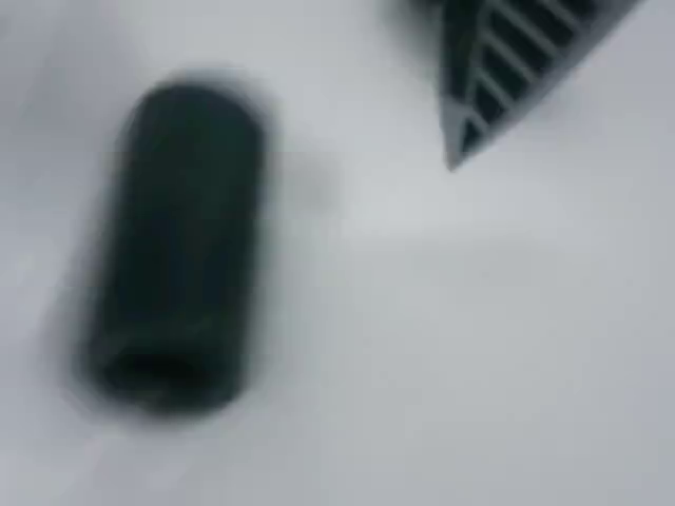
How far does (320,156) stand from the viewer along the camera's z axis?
134mm

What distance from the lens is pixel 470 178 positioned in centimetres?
12.8

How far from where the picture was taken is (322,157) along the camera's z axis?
0.438 feet

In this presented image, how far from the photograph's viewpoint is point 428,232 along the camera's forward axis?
0.462ft

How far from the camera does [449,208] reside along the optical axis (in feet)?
0.442

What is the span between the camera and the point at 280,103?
0.417 ft

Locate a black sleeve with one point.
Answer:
[174, 248]

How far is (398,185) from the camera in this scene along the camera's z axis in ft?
0.438

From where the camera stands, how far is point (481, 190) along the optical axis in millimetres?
129
